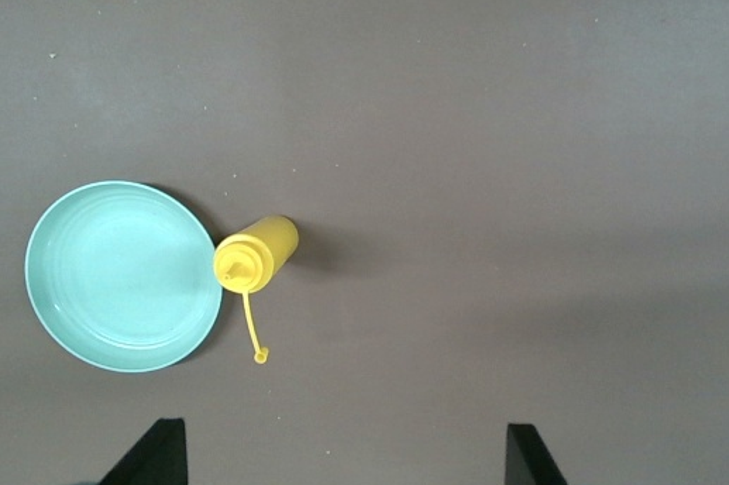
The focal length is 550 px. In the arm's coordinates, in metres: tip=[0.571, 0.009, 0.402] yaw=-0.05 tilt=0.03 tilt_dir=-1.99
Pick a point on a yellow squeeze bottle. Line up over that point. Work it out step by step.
Yellow squeeze bottle: pixel (250, 255)
Going straight down, the gripper lands at: (376, 239)
Gap right in the image ≈ -0.094 m
Gap up in the image ≈ 0.010 m, after correcting for the viewing angle (in raw pixels, the point is below the landing spot)
Image right, in the arm's axes = (cos(yaw), sin(yaw)) = (cos(-0.05), sin(-0.05)) = (0.999, -0.050)
Image up, in the arm's axes = (-sin(yaw), cos(yaw)) = (0.050, 0.999)
Move = gap right × image right + gap up × image up = -0.094 × (0.999, -0.050) + 0.010 × (0.050, 0.999) = (-0.093, 0.015) m
Goal = tip + move = (0.571, 0.009) + (-0.093, 0.015) = (0.478, 0.024) m
Length of the move = √((-0.093)² + 0.015²) = 0.094 m
Lined up before moving (within 0.02 m)? 0.094 ≥ 0.02, so no
